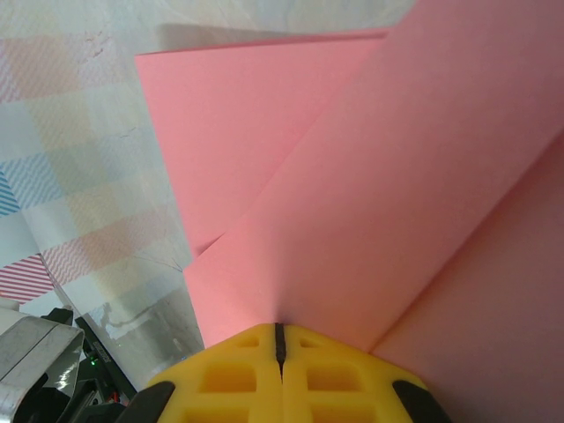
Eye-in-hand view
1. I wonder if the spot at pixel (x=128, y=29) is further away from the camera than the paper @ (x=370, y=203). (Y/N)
Y.
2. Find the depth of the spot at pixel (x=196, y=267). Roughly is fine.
Roughly 118 millimetres.
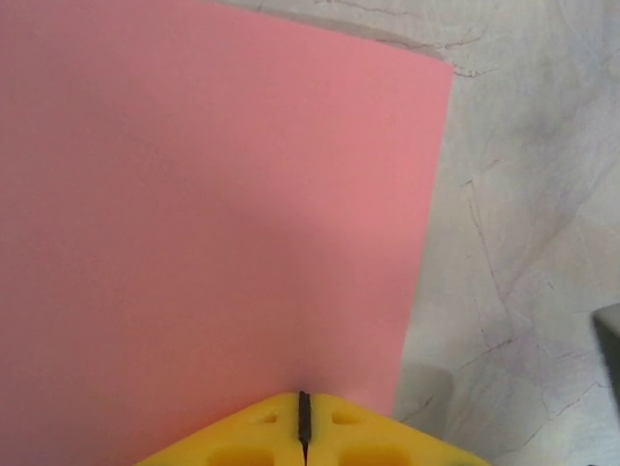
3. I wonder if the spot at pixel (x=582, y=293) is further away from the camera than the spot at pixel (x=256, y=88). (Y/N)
Y.
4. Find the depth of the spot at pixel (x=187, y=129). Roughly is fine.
Roughly 68 millimetres.
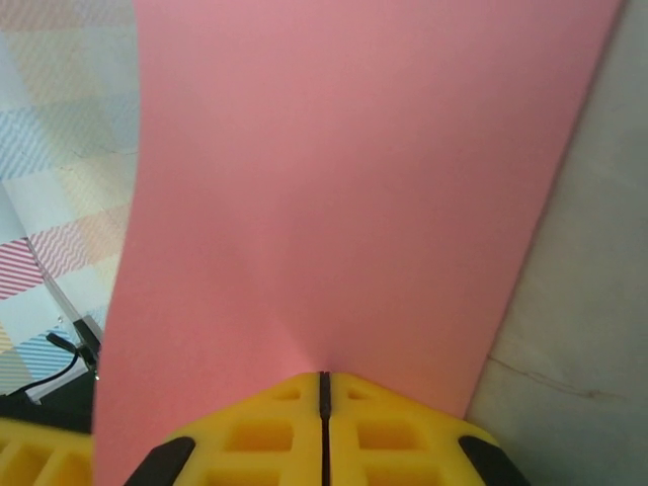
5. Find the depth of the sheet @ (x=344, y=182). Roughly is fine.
Roughly 68 millimetres.
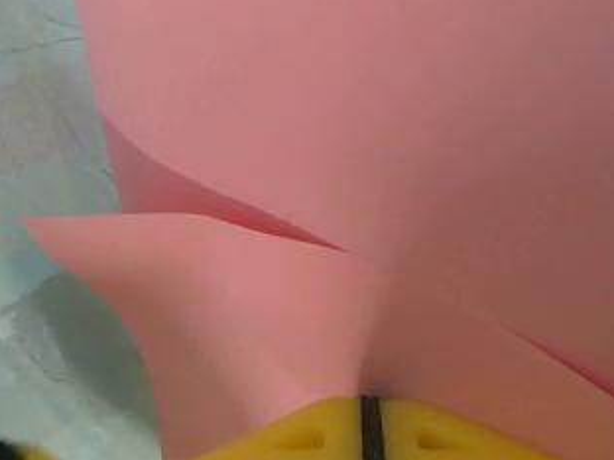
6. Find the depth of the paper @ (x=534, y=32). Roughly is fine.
Roughly 56 millimetres.
